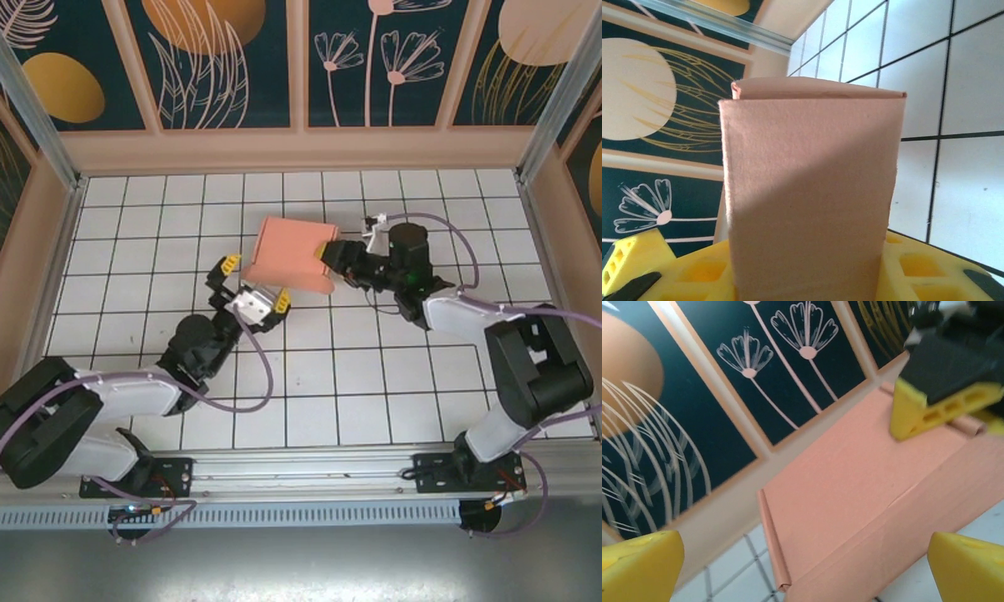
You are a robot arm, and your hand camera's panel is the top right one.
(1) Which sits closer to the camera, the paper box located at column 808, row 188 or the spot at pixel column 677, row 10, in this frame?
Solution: the paper box located at column 808, row 188
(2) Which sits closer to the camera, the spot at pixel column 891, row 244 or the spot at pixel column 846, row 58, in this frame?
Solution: the spot at pixel column 891, row 244
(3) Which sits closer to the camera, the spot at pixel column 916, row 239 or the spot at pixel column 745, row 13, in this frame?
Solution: the spot at pixel column 916, row 239
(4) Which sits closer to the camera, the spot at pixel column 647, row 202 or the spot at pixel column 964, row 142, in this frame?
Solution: the spot at pixel column 964, row 142
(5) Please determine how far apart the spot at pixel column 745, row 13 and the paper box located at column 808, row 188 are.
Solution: about 73.4 cm
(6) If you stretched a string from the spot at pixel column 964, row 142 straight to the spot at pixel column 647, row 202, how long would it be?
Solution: about 70.4 cm
